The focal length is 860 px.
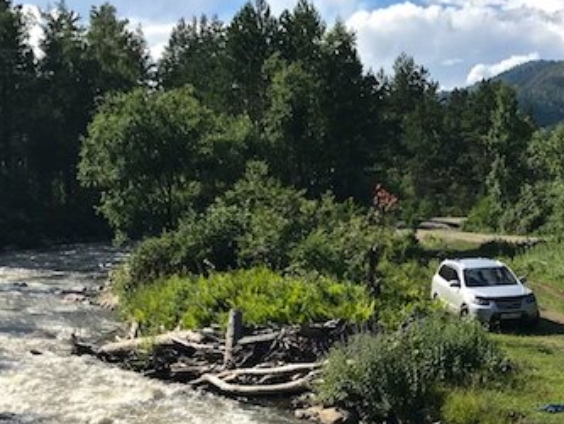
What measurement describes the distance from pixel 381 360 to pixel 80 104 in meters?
60.5

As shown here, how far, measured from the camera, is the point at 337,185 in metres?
56.4

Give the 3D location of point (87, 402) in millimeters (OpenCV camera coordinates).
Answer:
(-4499, 4499, 20684)

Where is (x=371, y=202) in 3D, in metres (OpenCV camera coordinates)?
(5.75, -0.56, 54.56)

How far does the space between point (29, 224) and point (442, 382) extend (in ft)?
175

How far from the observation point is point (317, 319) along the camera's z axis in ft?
76.9

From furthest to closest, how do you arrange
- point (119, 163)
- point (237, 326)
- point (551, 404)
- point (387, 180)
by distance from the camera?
point (387, 180), point (119, 163), point (237, 326), point (551, 404)

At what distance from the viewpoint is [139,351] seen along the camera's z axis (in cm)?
2443

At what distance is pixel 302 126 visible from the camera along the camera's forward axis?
54875 mm

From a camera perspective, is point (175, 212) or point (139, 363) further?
point (175, 212)

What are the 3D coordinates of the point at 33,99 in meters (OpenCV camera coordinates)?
(-19.21, -8.61, 72.62)

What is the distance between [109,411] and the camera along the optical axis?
65.1ft

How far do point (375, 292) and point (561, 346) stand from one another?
6217 millimetres

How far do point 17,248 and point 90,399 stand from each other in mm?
42202

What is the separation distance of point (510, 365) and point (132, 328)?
12.8m

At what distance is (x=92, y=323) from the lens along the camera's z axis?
3190cm

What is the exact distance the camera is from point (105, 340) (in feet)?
93.3

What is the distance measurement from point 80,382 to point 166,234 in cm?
1422

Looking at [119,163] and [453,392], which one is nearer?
[453,392]

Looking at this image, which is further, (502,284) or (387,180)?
(387,180)

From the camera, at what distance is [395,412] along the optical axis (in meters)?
17.8

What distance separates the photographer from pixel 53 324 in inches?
1236

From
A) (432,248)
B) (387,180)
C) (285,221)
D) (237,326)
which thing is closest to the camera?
(237,326)
